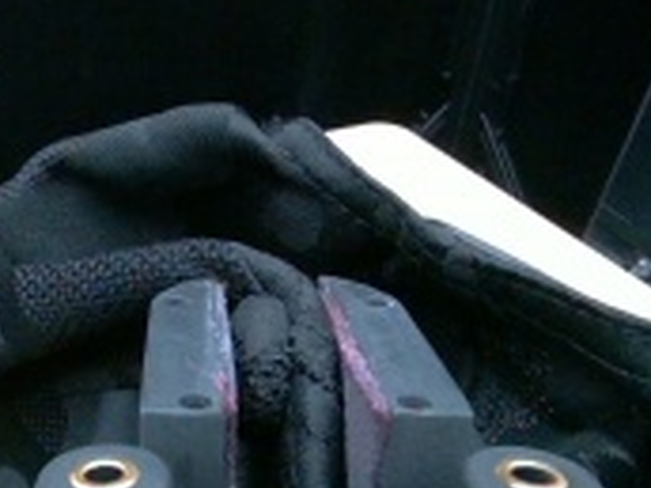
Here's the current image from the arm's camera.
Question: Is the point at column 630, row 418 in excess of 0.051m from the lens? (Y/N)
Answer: Y.

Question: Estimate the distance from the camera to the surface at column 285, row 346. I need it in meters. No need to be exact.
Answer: 0.1

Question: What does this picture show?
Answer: A gripper with two grey jaws is closed around a fold of black fabric, with more black fabric and a flat white object behind it against a dark background.

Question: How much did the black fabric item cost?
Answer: I can't tell its price from the photo.

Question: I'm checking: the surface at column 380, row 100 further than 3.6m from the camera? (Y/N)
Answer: N.

